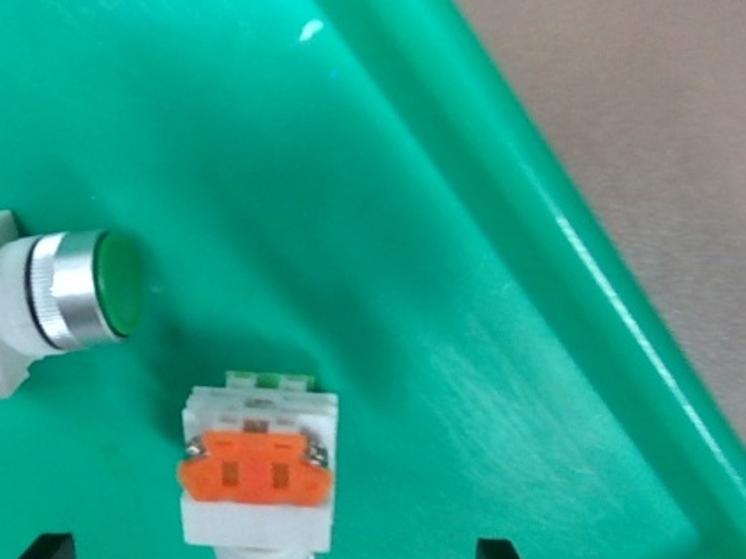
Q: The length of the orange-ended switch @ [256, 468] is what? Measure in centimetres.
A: ~3.5 cm.
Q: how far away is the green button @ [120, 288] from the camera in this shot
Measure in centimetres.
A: ~15.7 cm.
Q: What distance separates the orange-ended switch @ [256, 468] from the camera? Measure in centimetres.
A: ~16.1 cm.
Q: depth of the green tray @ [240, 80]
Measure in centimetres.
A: ~15.1 cm.
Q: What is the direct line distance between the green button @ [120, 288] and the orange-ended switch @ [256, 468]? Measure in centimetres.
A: ~5.2 cm.
